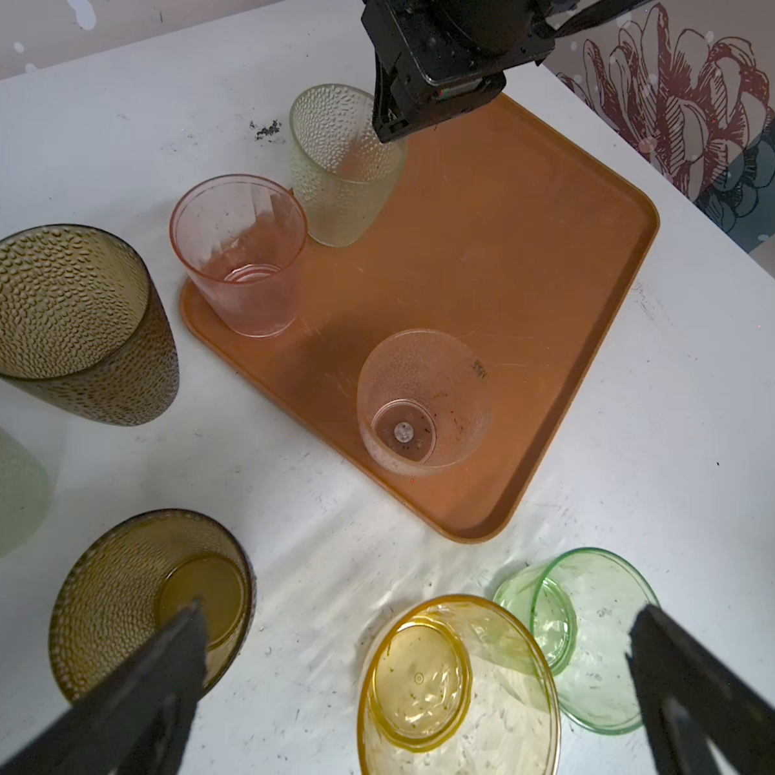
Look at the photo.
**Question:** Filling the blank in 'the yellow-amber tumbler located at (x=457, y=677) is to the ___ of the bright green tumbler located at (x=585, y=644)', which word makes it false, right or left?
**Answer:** right

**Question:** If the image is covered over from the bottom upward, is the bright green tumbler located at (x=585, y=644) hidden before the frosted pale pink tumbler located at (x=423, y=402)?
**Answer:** yes

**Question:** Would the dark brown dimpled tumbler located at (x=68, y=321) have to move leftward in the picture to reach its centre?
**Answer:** no

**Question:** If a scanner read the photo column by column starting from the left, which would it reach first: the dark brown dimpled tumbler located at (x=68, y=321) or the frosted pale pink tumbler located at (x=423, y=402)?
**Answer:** the dark brown dimpled tumbler

